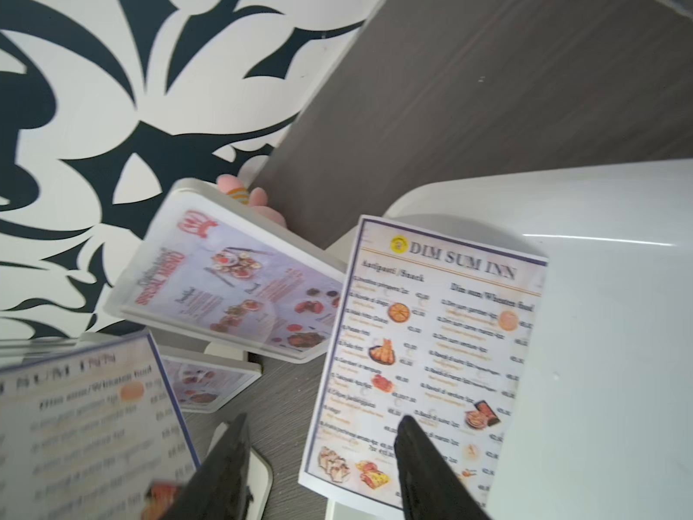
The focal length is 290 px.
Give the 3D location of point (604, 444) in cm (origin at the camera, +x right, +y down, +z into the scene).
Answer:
(15.9, 10.7, 18.7)

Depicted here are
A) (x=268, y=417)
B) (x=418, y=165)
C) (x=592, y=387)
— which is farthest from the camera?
(x=268, y=417)

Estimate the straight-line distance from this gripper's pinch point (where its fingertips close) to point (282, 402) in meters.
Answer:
0.340

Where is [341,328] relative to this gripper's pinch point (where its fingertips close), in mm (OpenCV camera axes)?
(-1, -2, 130)

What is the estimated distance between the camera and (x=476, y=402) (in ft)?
0.731

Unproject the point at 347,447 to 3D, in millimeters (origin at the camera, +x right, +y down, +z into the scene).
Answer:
(0, 135, 223)

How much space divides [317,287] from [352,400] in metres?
0.085

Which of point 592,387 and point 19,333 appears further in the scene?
point 19,333

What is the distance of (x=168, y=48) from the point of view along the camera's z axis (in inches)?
13.86

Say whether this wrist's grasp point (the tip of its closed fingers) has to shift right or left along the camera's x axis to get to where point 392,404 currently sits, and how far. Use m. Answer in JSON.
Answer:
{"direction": "right", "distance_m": 0.038}

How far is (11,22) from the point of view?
287mm

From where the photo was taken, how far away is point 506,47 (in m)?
0.268

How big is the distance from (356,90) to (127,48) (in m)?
0.282

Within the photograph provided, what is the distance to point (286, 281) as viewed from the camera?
0.219 m

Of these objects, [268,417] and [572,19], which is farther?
[268,417]

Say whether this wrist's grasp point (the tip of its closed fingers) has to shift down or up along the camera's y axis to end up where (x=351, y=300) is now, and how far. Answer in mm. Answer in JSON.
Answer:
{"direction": "up", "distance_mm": 22}

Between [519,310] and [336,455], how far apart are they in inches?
6.72

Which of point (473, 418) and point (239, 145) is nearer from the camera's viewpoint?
point (473, 418)

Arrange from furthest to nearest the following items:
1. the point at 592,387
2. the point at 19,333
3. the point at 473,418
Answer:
the point at 19,333 > the point at 473,418 > the point at 592,387

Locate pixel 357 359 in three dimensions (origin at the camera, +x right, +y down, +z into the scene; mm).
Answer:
(7, 71, 223)

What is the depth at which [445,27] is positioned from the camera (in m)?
0.314

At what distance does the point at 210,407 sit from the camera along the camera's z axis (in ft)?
1.519

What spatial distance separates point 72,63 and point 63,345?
0.746m

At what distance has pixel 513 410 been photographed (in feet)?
0.716

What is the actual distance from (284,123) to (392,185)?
0.257 metres

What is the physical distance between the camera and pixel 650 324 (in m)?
0.182
